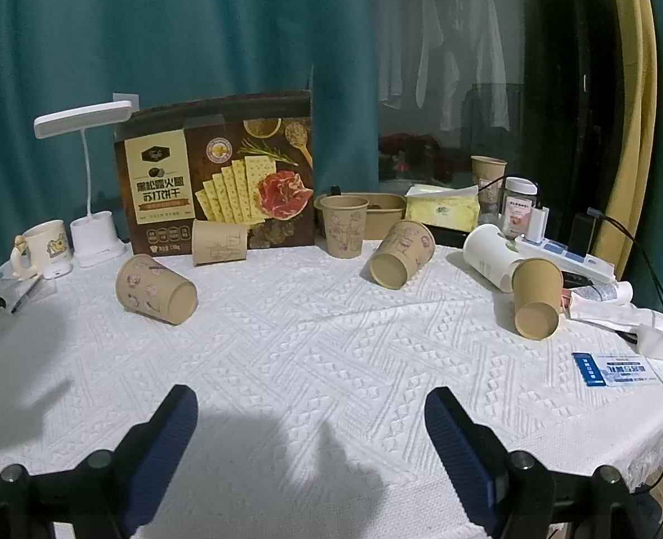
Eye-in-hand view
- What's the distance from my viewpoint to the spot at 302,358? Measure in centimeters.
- It's 31.9 centimeters away.
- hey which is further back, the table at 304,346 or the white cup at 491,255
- The white cup.
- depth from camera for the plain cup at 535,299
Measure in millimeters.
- Estimated at 315 millimeters.
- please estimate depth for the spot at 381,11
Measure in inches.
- That's 32.3 inches.
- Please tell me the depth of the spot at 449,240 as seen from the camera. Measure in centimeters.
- About 55.3 centimeters from the camera.
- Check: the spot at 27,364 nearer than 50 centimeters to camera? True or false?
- True.
